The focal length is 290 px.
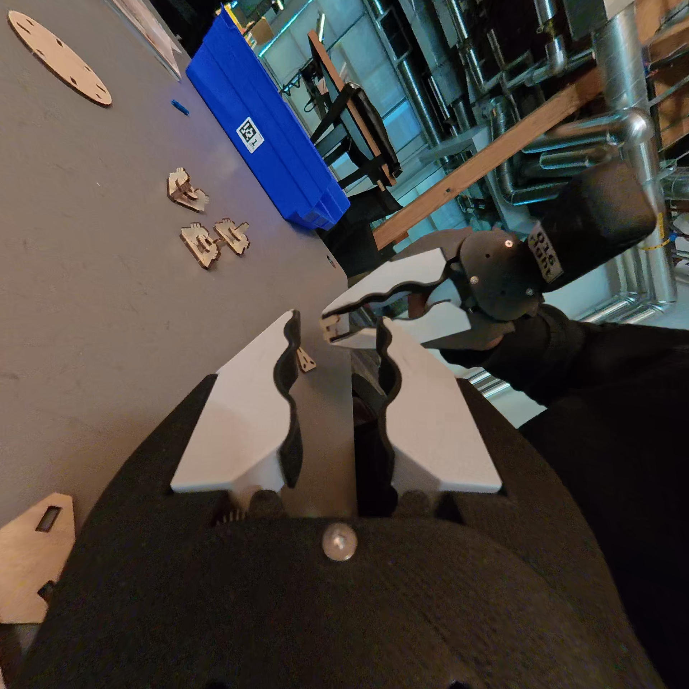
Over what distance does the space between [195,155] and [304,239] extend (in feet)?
0.824

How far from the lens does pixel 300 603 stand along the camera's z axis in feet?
0.142

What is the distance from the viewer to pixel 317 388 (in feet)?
0.843

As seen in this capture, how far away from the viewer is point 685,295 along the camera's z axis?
7.863 ft

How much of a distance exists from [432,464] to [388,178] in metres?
1.794

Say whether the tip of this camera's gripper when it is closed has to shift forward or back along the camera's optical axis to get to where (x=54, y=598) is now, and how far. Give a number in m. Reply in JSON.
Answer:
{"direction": "back", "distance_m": 0.105}

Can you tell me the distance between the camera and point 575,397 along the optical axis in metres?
0.292

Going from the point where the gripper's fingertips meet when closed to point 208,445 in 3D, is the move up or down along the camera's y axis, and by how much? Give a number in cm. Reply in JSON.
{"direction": "down", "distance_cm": 3.9}

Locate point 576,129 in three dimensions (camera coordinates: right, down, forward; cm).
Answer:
(177.6, -164.7, 221.3)

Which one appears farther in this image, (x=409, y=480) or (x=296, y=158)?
(x=296, y=158)

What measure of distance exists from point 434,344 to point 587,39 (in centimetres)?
337.7

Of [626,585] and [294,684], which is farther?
[626,585]

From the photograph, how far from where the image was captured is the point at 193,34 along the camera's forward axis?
1.892 m

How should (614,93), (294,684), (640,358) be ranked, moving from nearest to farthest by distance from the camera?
1. (294,684)
2. (640,358)
3. (614,93)

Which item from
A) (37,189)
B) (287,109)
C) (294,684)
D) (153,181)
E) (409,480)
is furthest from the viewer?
(287,109)

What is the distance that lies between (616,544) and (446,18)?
17.539 ft

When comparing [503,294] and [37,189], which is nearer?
[37,189]

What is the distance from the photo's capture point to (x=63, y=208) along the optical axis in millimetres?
135

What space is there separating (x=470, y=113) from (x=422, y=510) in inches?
231.29

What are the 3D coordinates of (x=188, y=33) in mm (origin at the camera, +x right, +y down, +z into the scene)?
(-1000, -2002, 1859)

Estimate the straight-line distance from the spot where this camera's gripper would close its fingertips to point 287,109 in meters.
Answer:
0.444

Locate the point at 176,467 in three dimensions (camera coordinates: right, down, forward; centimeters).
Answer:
(-3.8, 2.8, 6.6)

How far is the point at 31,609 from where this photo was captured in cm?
6.6

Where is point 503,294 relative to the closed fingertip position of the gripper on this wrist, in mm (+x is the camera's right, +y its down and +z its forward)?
(118, -22, 61)

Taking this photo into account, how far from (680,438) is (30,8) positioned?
0.520 metres

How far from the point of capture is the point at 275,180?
0.470 metres

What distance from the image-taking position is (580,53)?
2165 mm
